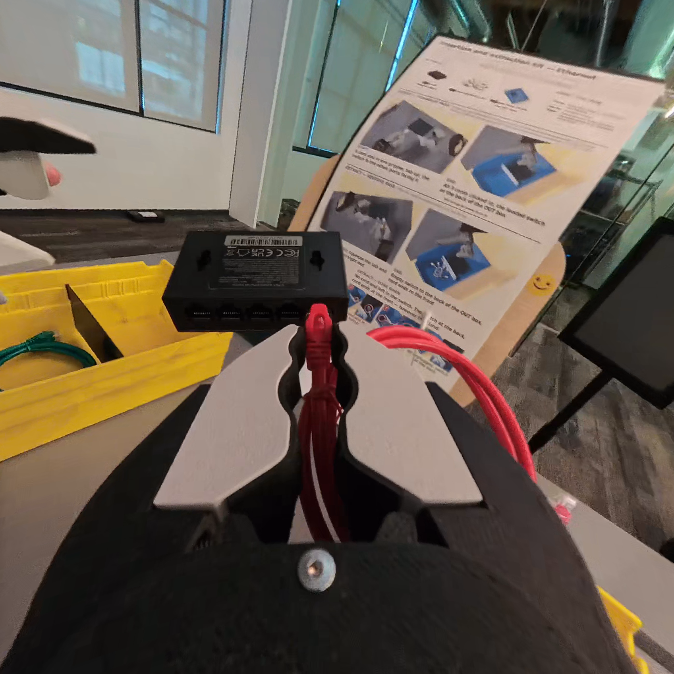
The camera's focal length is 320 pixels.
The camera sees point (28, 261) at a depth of 12.6 cm.
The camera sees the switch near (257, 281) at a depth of 14.8 cm.
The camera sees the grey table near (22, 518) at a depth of 27.7 cm.
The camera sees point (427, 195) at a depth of 40.4 cm.
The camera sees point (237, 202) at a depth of 347.5 cm.
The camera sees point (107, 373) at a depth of 33.3 cm.
